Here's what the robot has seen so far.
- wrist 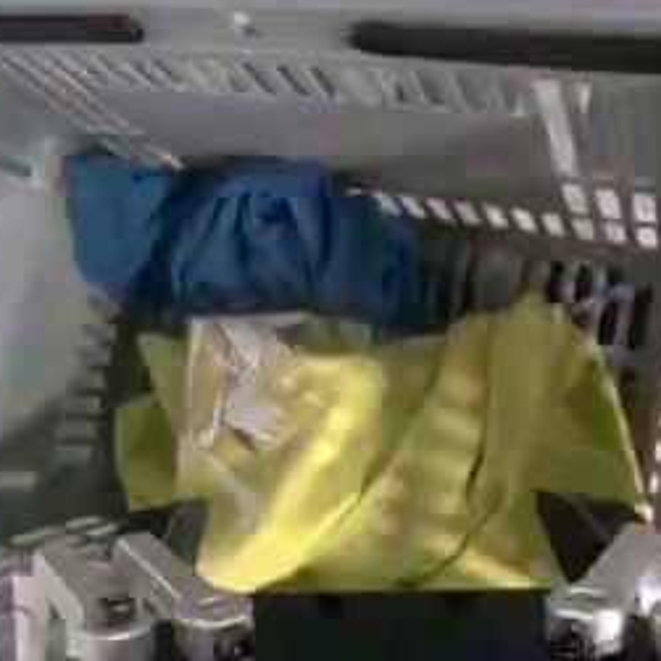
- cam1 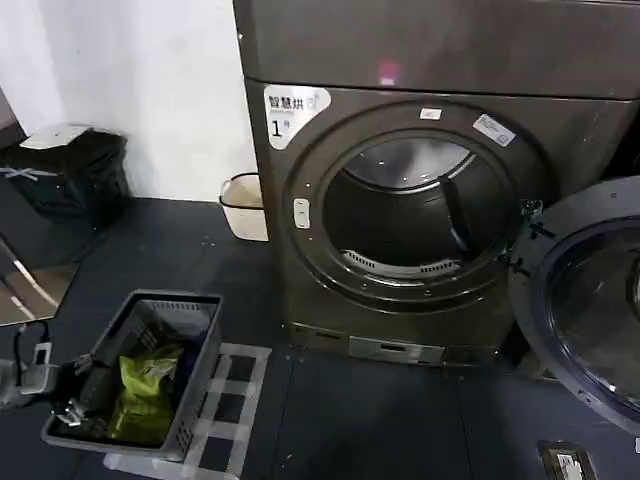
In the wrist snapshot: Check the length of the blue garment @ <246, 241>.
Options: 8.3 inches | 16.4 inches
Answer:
8.3 inches
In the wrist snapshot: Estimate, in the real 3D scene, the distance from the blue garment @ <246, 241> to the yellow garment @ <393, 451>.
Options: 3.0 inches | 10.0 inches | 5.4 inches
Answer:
5.4 inches
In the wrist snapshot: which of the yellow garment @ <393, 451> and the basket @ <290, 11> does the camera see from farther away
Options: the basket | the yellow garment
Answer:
the yellow garment
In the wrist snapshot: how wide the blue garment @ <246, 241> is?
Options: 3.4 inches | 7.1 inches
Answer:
3.4 inches
